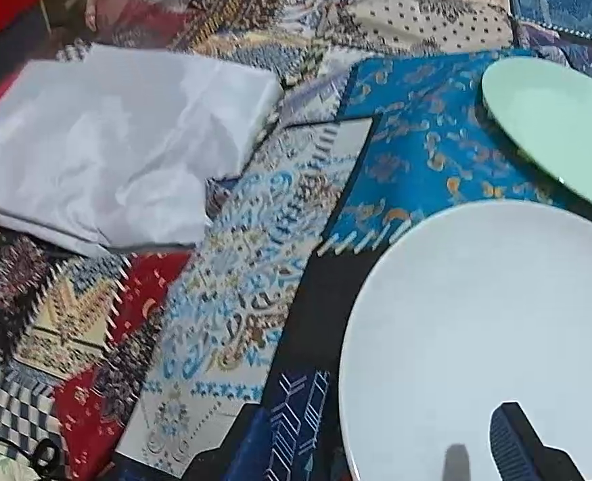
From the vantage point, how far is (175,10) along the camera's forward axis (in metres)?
0.71

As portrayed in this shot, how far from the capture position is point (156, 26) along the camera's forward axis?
684 mm

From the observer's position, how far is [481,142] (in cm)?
23.6

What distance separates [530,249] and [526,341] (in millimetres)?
43

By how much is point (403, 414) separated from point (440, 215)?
0.08 metres

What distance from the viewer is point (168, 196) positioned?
0.43m

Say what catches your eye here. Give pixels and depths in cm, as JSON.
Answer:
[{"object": "folded white cloth", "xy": [112, 153], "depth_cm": 45.8}, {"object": "large white plate", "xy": [532, 396], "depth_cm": 13.7}, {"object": "green plate", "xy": [586, 146], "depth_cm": 24.5}, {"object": "patchwork tablecloth", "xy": [220, 288], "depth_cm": 24.5}]

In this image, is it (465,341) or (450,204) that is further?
(450,204)

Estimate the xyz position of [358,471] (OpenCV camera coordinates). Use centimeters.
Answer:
(1.6, 6.6, 10.6)

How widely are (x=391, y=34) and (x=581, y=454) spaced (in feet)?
1.62

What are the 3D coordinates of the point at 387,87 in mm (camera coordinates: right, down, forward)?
(69, -127, 320)

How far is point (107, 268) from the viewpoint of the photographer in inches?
13.39

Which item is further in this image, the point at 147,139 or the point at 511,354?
the point at 147,139

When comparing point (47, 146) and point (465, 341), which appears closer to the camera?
point (465, 341)

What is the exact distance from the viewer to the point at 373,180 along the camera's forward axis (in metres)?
0.23

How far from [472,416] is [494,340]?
0.03m

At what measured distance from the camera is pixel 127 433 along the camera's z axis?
22.2cm

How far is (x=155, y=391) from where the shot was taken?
231 mm
